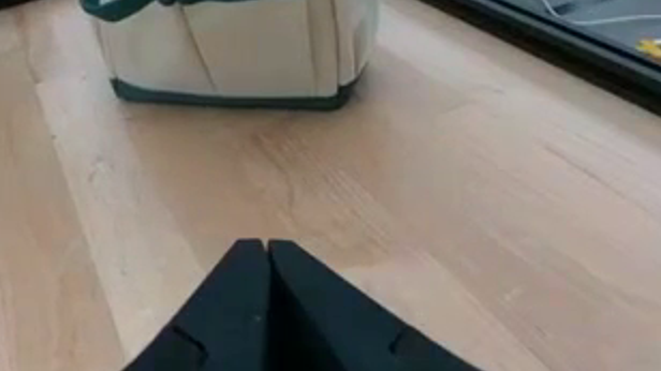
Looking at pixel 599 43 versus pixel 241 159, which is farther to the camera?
pixel 599 43

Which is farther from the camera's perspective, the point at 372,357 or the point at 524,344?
the point at 524,344

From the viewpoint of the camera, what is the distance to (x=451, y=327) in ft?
0.962

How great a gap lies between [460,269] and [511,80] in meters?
0.172

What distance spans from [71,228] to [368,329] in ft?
1.037

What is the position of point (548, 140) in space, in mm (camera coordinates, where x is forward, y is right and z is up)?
(396, 112, 25)

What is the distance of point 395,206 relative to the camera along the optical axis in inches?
14.08

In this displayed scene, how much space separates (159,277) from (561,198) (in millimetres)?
193

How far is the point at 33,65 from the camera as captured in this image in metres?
0.540

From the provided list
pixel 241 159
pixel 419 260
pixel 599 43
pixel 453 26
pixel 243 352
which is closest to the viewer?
pixel 243 352

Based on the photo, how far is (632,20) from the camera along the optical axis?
7.911ft

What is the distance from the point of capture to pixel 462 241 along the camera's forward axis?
1.099ft

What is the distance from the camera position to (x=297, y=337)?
82 mm

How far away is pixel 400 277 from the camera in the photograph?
12.48 inches

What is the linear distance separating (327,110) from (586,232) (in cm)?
16.6

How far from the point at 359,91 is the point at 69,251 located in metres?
0.211

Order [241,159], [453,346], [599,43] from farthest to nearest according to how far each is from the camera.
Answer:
[599,43]
[241,159]
[453,346]

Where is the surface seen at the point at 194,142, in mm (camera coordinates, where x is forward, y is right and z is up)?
(421, -84, 26)

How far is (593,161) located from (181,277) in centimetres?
21.3

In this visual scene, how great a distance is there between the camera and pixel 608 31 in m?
2.373

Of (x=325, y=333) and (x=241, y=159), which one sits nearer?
(x=325, y=333)

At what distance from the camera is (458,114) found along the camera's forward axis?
16.63 inches

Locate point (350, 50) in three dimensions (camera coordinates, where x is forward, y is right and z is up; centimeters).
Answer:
(39.9, 1.0, 7.6)
